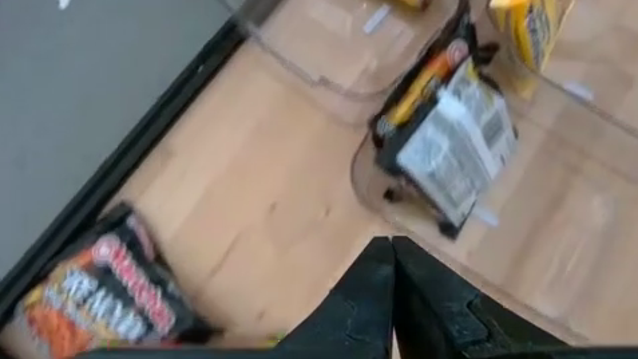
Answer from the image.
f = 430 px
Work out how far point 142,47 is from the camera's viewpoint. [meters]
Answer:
Around 1.350 meters.
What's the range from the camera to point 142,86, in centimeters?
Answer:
Around 132.4 centimeters.
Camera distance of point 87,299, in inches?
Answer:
Around 14.3 inches.
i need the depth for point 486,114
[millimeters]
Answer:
Around 318 millimeters.
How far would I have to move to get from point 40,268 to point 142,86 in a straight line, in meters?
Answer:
Around 1.039 meters.
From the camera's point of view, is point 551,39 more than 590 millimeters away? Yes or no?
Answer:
No.
